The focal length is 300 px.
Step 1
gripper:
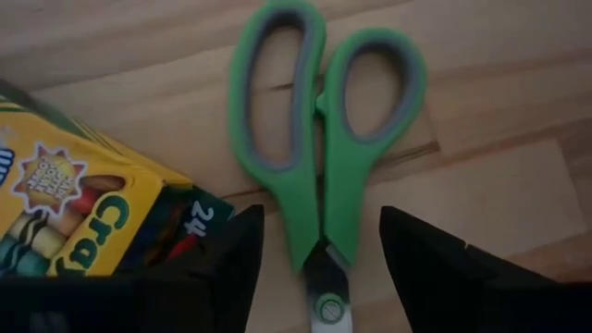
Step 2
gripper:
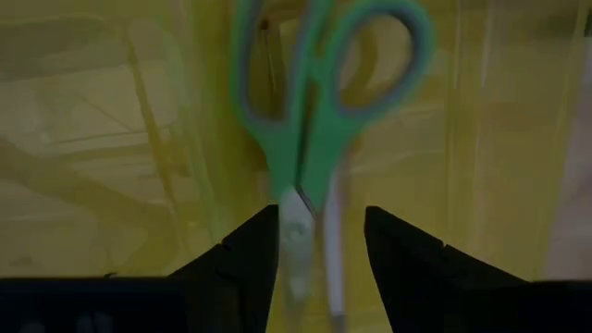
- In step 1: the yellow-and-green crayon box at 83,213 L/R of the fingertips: Left.
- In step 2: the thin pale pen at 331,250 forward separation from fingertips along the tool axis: 0.038 meters.
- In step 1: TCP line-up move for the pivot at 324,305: 0.001 meters left / 0.029 meters down.
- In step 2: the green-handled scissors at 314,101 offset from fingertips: 0.004 meters left / 0.040 meters up / 0.022 meters forward.
